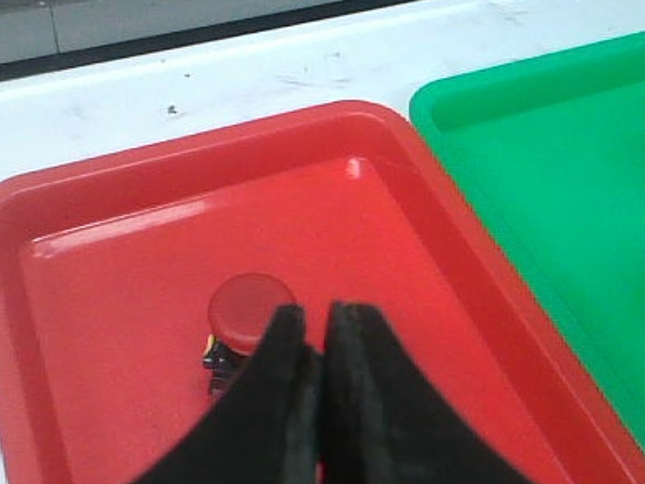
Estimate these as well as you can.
[INFO] the spot at pixel <188, 246> range from camera: 0.465 meters.
[INFO] distance from camera to the spot at pixel <389, 261>: 0.469 meters.
[INFO] closest between the spot at pixel <491, 409> and the spot at pixel <105, 42>: The spot at pixel <491, 409>.
[INFO] further back: the spot at pixel <311, 413> or the spot at pixel <185, 338>: The spot at pixel <185, 338>.
[INFO] depth of the spot at pixel <339, 193>: 0.499 meters.
[INFO] dist the spot at pixel <185, 338> to the spot at pixel <188, 246>: 0.060 meters.
[INFO] true distance the spot at pixel <311, 413> to the spot at pixel <491, 409>: 0.334 meters.
[INFO] 3D distance between the spot at pixel <339, 193> and the spot at pixel <389, 261>: 0.058 meters.
